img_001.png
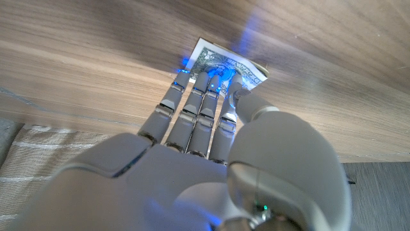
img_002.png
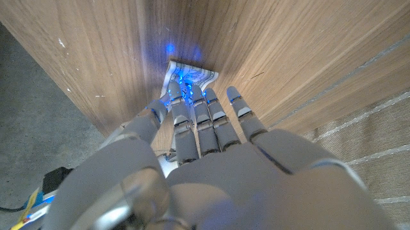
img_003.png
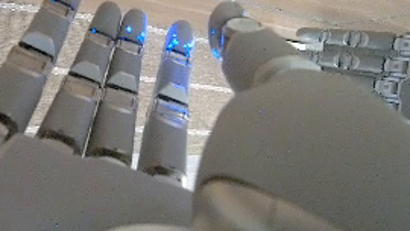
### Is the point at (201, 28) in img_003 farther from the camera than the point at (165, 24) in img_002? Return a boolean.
true

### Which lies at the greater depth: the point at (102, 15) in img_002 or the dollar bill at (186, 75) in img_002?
dollar bill at (186, 75) in img_002

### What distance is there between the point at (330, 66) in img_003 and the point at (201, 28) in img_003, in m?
0.409

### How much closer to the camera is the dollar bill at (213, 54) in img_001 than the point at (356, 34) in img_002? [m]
0.060

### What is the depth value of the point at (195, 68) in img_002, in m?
0.188

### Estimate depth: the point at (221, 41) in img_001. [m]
0.116

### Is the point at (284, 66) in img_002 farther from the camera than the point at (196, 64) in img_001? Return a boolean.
true

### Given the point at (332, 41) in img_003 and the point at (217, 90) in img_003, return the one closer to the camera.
point at (332, 41) in img_003

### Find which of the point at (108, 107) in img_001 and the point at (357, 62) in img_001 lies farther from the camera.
point at (108, 107) in img_001

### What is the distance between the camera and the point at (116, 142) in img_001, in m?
0.070

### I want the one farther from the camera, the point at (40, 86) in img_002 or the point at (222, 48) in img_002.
point at (40, 86) in img_002

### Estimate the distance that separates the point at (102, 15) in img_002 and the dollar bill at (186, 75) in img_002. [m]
0.100

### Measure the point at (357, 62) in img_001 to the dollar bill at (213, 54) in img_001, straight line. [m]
0.126

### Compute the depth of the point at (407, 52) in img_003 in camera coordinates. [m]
0.374

